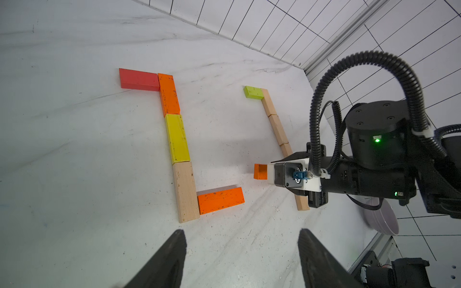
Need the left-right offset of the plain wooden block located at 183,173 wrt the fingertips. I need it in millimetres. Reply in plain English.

The arm's lateral step to align the jaws with the plain wooden block located at 183,173 is 91 millimetres to the left.

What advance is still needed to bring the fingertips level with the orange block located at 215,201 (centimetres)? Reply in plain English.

The fingertips would draw even with the orange block located at 215,201 after a forward move of 14.7 centimetres.

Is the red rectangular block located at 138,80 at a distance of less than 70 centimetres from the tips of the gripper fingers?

Yep

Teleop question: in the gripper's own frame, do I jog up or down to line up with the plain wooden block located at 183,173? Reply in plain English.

For pointing at the plain wooden block located at 183,173, the required vertical shift in the gripper's frame is down.

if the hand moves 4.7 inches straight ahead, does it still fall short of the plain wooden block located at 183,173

Yep

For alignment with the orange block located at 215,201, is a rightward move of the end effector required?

Nope

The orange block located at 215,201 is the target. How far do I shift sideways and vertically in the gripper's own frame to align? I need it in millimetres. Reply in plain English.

The alignment correction needed for the orange block located at 215,201 in the gripper's frame is 40 millimetres to the left and 121 millimetres down.

